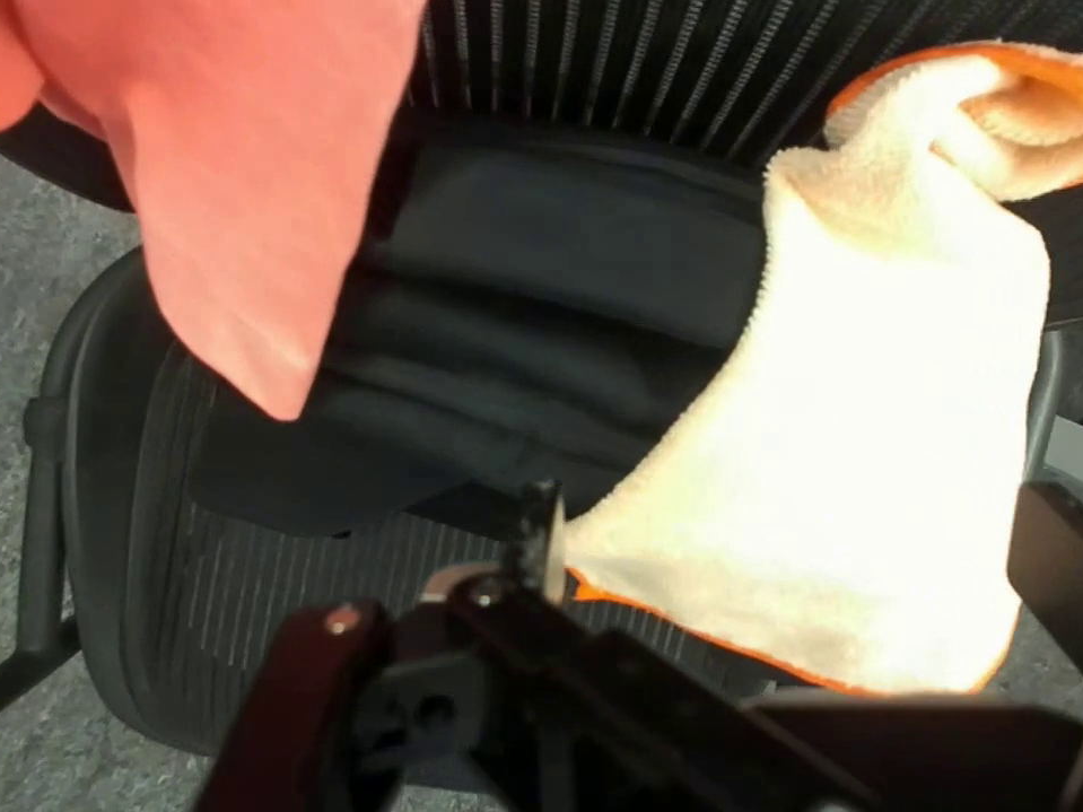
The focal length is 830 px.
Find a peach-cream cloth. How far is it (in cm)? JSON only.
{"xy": [804, 527], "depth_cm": 21.4}
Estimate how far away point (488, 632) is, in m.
0.106
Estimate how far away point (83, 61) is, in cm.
19.8
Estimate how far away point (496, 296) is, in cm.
19.2
